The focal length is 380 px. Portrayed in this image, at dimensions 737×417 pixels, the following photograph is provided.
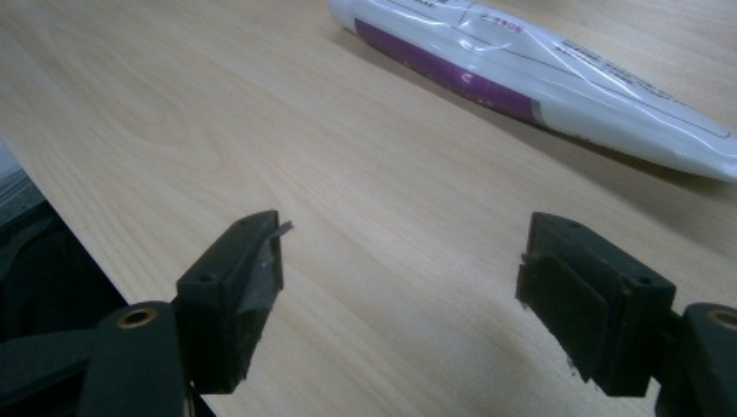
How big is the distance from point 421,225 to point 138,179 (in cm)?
13.6

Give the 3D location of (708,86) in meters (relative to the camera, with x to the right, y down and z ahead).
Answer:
(0.147, -0.053, 0.162)

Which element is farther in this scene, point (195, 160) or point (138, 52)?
point (138, 52)

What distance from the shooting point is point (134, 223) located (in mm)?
167

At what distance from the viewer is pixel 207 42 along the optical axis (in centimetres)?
22.6

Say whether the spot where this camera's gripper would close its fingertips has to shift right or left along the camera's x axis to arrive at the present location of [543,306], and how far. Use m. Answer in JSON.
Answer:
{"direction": "right", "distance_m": 0.031}

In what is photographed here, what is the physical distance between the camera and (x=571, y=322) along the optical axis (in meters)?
0.08

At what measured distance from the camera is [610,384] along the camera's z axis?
0.224 feet

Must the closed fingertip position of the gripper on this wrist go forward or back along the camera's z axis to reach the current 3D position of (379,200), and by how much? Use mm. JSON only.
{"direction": "forward", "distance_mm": 44}

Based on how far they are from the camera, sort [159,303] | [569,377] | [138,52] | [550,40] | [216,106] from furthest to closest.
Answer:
[138,52] → [216,106] → [550,40] → [569,377] → [159,303]

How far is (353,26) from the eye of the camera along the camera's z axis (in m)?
0.20

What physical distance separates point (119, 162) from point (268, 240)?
0.14 m

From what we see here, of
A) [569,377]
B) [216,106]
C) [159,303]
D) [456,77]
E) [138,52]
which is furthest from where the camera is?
[138,52]

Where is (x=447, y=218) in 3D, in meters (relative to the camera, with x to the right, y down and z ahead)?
(0.031, 0.004, 0.148)

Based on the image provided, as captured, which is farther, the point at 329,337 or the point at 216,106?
the point at 216,106

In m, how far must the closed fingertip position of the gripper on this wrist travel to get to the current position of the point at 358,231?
0.04

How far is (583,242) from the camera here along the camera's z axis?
75mm

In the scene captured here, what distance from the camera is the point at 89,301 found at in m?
0.26

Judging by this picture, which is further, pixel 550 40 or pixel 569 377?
pixel 550 40

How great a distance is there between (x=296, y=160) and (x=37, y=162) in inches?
5.53

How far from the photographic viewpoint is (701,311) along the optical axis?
6.2cm

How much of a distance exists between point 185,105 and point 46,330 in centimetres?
18.5

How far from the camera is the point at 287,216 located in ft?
0.52

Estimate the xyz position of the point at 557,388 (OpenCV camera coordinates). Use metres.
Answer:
(0.058, 0.055, 0.115)

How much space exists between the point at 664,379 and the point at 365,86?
164 millimetres

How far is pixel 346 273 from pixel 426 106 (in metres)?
0.09

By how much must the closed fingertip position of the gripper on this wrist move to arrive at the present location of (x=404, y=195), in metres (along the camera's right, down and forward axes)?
(0.006, -0.012, 0.043)
